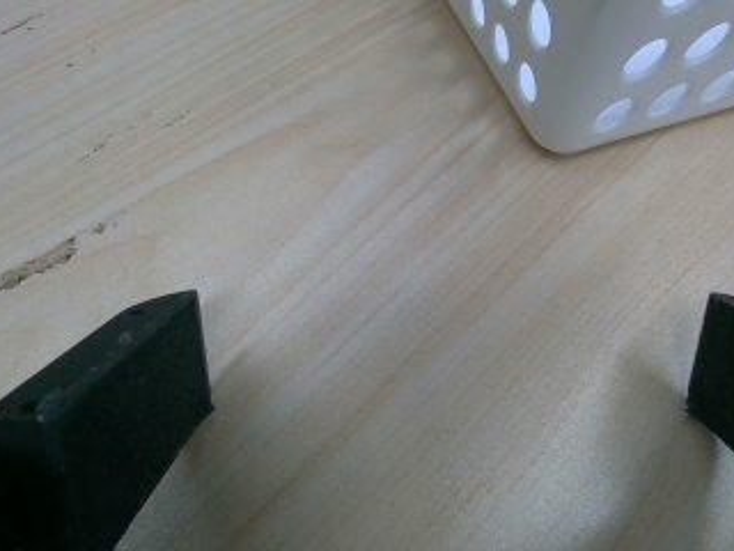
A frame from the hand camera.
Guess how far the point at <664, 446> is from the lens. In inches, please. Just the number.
3.5
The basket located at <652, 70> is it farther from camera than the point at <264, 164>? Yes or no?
no
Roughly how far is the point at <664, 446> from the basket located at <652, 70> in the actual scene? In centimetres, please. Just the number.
7.3
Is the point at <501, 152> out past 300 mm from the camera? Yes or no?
no
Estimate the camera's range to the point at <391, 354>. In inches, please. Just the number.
4.0
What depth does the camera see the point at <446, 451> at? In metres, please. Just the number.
0.092
